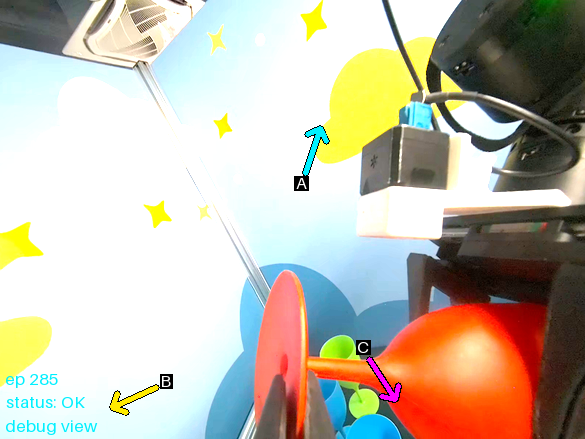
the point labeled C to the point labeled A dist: 0.57 metres.
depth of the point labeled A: 0.61 metres.
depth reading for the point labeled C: 0.10 metres.
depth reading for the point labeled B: 0.38 metres.
